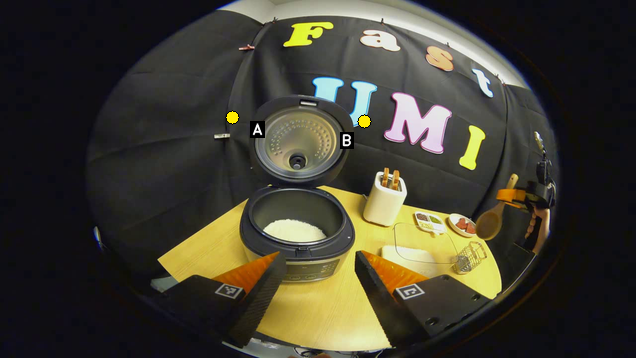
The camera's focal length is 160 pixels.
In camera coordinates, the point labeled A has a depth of 30.6 inches.
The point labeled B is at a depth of 28.0 inches.
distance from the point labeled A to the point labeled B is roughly 29.9 inches
